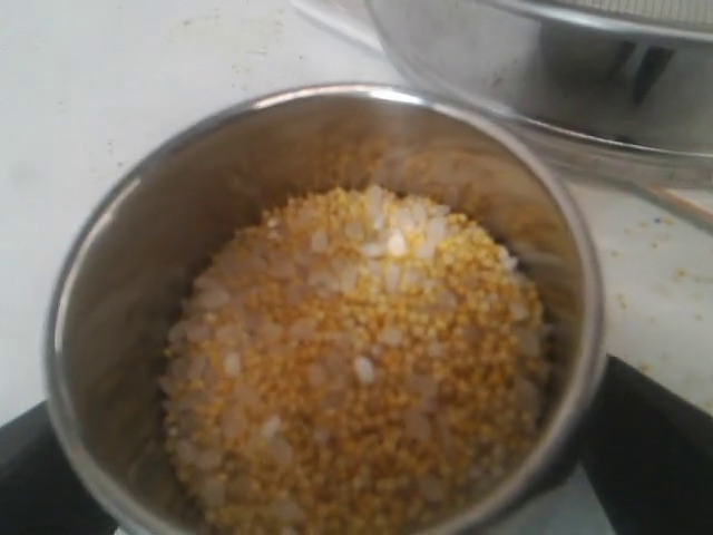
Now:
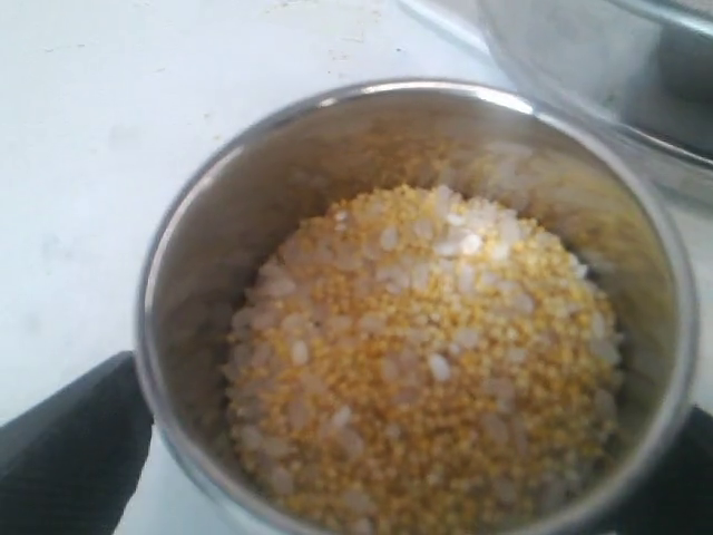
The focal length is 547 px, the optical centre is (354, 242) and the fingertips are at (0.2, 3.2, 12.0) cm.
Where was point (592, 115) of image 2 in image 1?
[485, 109]
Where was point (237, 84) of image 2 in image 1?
[141, 107]
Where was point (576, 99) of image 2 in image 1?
[465, 95]
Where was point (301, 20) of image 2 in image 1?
[204, 37]
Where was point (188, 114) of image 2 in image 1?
[91, 143]
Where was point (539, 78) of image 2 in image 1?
[427, 75]
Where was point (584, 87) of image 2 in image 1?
[467, 81]
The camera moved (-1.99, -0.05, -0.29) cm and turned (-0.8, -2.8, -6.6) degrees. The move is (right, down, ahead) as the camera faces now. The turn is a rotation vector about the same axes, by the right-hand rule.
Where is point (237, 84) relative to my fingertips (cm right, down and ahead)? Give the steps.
In image 1: (141, 107)
Lens distortion: small
Without the rotation = (141, 107) rotated by (0.8, 2.8, 6.6) degrees = (187, 79)
Parallax in x = 187 - 237 = -50 px
Pixels from centre = 187 - 354 = -167 px
Depth = (focal length × move right - pixels from centre × move ahead) / parallax = (547 × (-1.99) - (-167) × (-0.29)) / (-50) = (-1088.53 - 48.43) / (-50) = -1136.96 / (-50) = 22.7 cm
Right of the camera = (x - centre x) × depth / focal length = (237 - 354) × 22.7 / 547 = -4.9 cm
Down from the camera = (y - centre y) × depth / focal length = (84 - 242) × 22.7 / 547 = -6.6 cm
Offset = (right, down, depth) - fingertips = (-4.9, -6.6, 22.7) - (0.2, 3.2, 12.0) = (-5.1, -9.8, 10.7) cm
Between the fingers? no
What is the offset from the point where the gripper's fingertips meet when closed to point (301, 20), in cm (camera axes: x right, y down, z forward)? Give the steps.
In image 1: (204, 37)
Lens distortion: small
Without the rotation = (204, 37) rotated by (0.8, 2.8, 6.6) degrees = (256, 16)
Parallax in x = 256 - 301 = -45 px
Pixels from centre = 256 - 354 = -98 px
Depth = (focal length × move right - pixels from centre × move ahead) / parallax = (547 × (-1.99) - (-98) × (-0.29)) / (-45) = (-1088.53 - 28.42) / (-45) = -1116.95 / (-45) = 24.8 cm
Right of the camera = (x - centre x) × depth / focal length = (301 - 354) × 24.8 / 547 = -2.4 cm
Down from the camera = (y - centre y) × depth / focal length = (20 - 242) × 24.8 / 547 = -10.1 cm
Offset = (right, down, depth) - fingertips = (-2.4, -10.1, 24.8) - (0.2, 3.2, 12.0) = (-2.6, -13.3, 12.8) cm
Between the fingers? no
